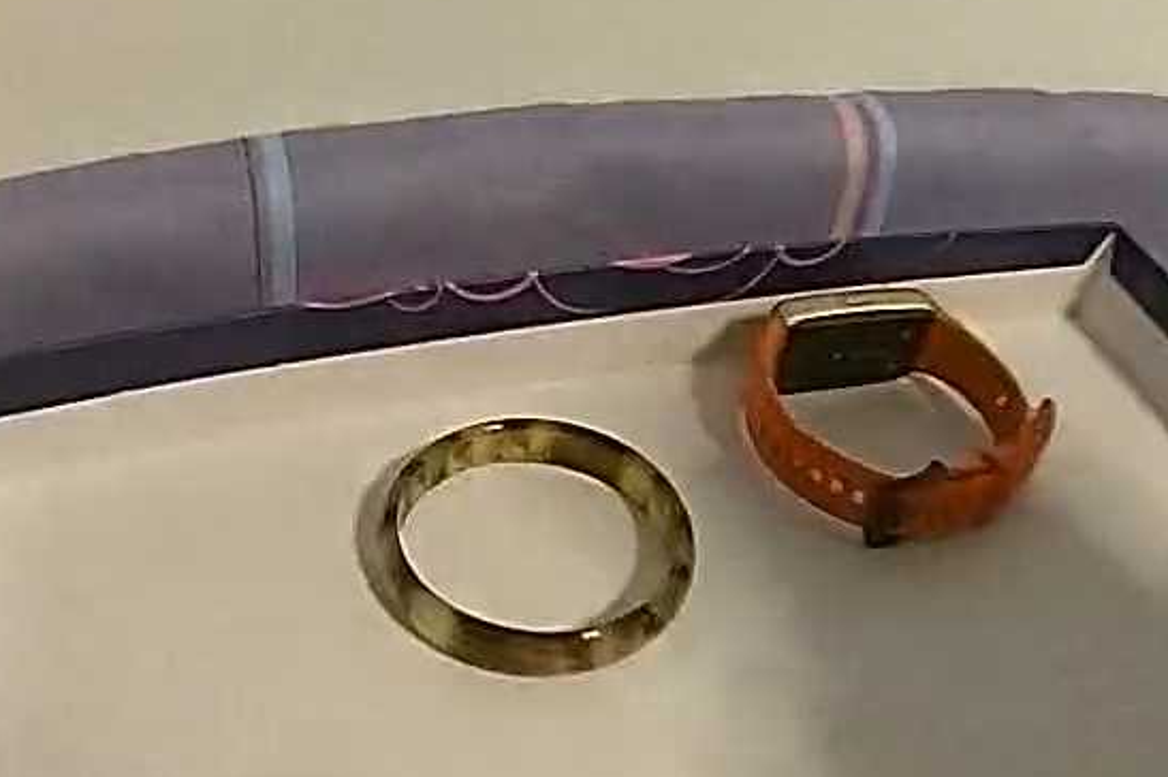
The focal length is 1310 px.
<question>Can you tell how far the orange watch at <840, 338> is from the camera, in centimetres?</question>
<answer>Its depth is about 30.1 cm.</answer>
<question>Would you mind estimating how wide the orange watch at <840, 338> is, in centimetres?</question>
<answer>Close to 6.8 cm.</answer>
